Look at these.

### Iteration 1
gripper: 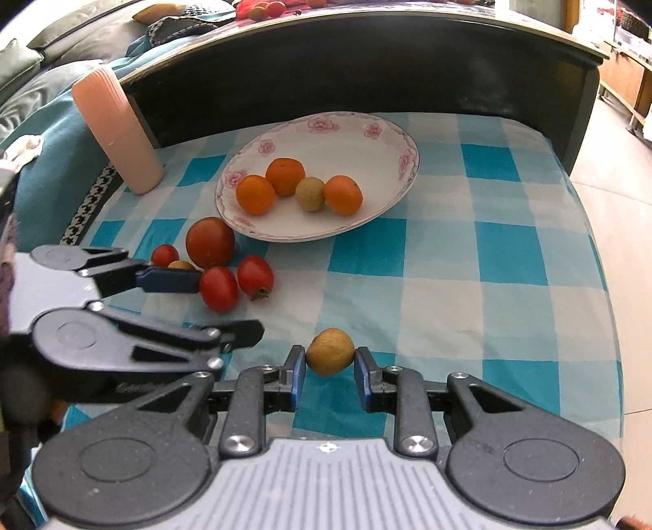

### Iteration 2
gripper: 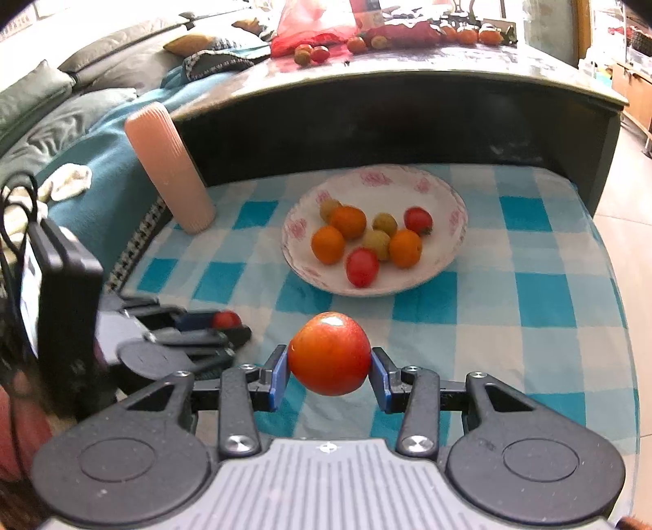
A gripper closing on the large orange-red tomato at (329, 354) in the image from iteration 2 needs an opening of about 3.7 cm.
